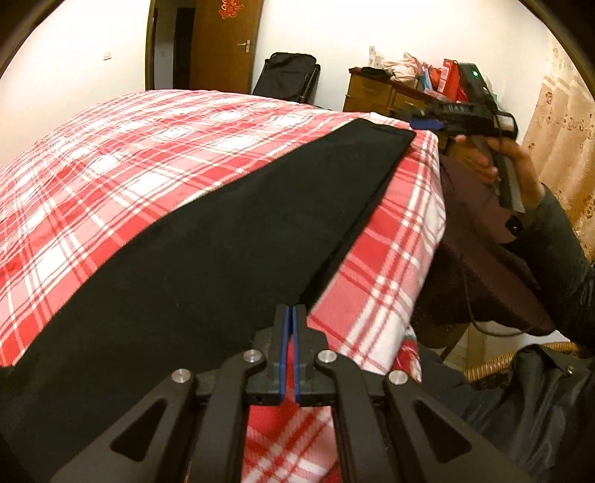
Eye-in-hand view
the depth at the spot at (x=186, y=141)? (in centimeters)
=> 34.6 cm.
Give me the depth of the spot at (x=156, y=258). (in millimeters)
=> 162 mm.
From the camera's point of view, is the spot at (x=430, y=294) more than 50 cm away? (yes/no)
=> No.
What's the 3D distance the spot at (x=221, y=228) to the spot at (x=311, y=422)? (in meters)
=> 0.170 m.
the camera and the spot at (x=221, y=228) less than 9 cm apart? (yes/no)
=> No.
